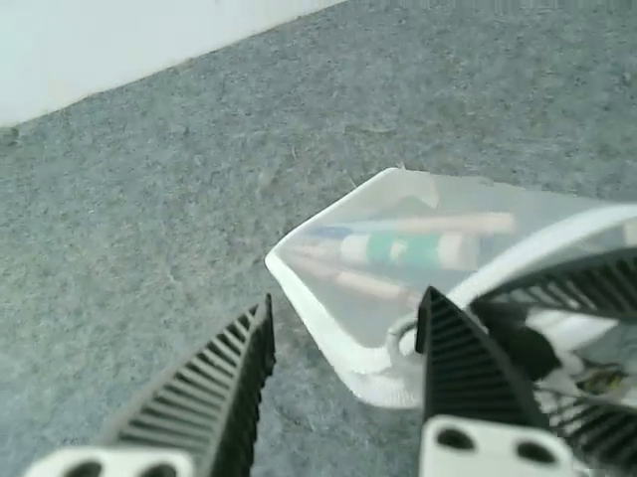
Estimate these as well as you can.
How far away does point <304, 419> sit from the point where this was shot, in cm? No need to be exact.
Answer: Depth: 28 cm.
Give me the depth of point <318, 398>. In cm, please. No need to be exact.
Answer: 28 cm from the camera.
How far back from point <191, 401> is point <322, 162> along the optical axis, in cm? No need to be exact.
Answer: About 26 cm.
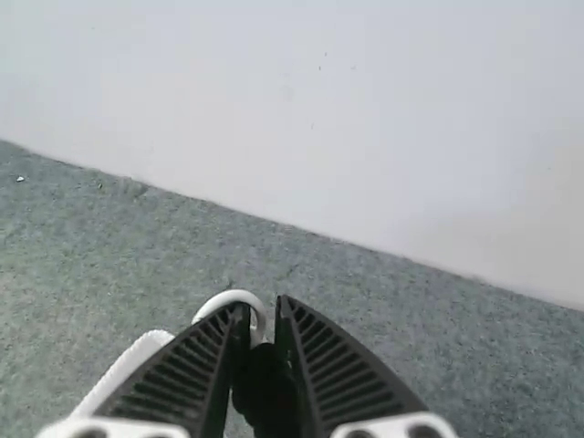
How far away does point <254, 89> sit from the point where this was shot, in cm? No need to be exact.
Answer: Depth: 34 cm.
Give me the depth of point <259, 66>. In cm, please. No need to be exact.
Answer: 32 cm from the camera.
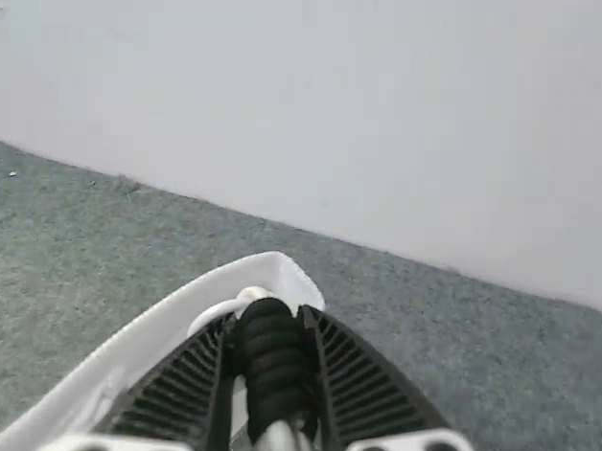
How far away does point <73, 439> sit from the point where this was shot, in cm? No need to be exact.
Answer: Depth: 7 cm.
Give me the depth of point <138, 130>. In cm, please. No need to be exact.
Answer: 48 cm from the camera.
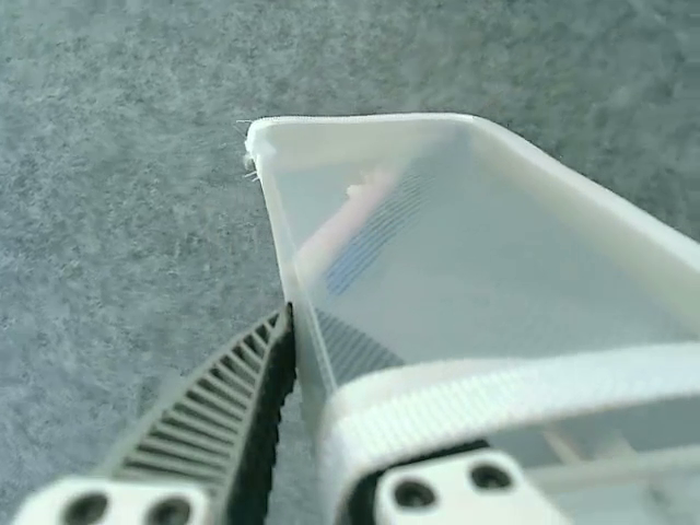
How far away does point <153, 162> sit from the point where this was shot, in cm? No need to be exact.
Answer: Depth: 26 cm.
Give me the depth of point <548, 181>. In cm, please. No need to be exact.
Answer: 25 cm from the camera.
